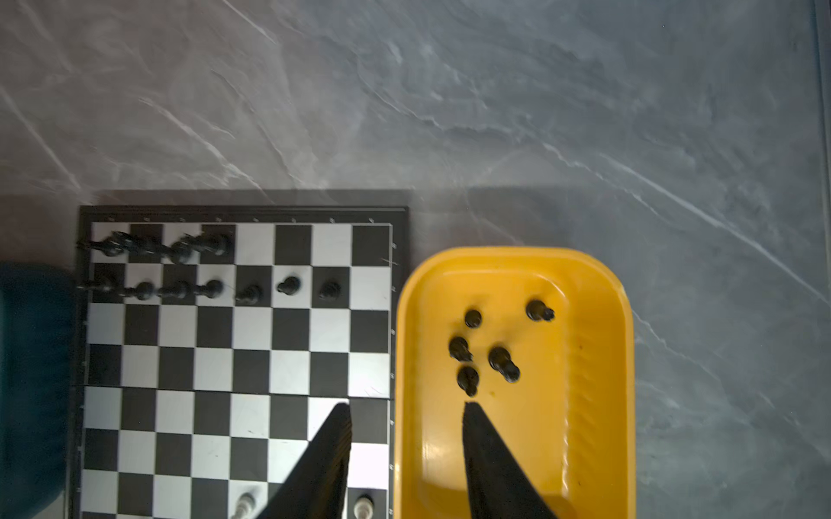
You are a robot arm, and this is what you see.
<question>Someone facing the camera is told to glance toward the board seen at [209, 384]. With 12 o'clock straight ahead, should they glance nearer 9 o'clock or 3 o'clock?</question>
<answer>3 o'clock.</answer>
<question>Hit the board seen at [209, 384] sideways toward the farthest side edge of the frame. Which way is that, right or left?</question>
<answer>Right.</answer>
